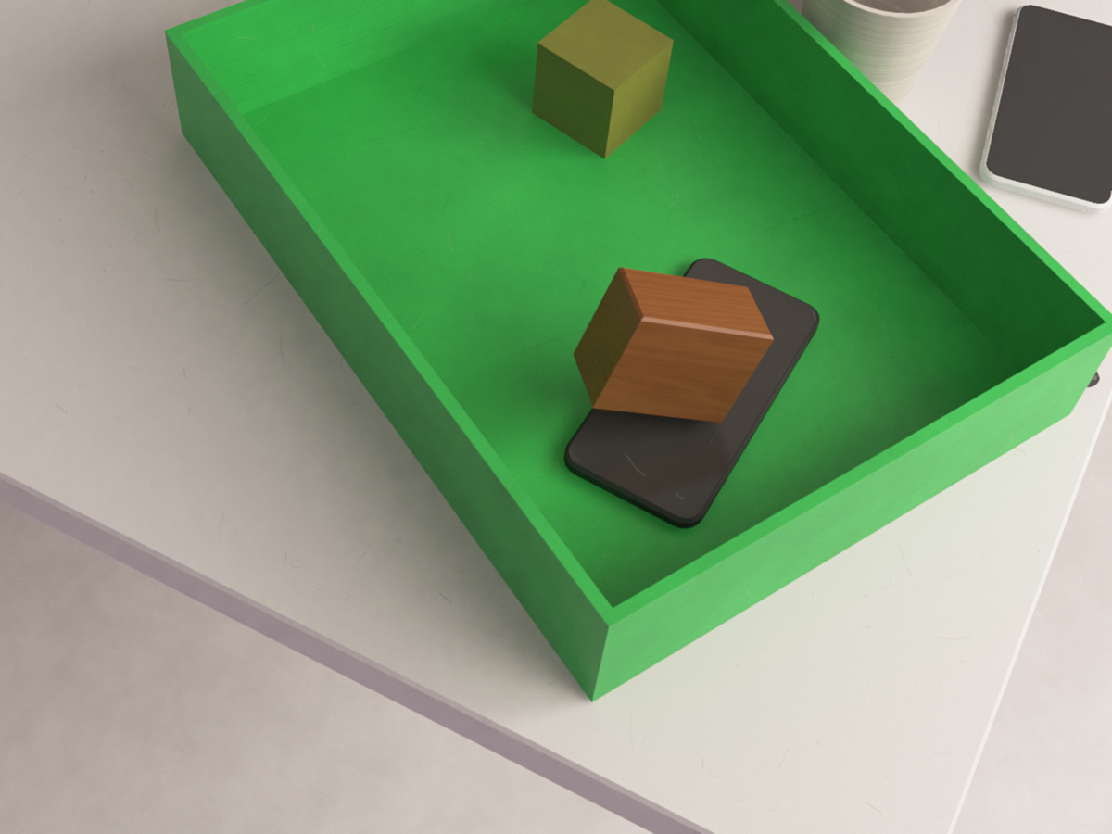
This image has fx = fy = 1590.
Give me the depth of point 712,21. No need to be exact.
92 centimeters

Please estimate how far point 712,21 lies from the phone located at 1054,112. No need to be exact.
21 centimeters

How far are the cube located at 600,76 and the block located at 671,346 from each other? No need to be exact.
20 centimeters

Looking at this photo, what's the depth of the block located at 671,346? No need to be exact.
73 centimeters

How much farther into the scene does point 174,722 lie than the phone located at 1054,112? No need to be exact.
47 centimeters

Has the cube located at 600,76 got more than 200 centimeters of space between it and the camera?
No

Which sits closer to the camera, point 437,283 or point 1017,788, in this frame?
Point 437,283

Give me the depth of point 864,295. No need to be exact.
85 centimeters

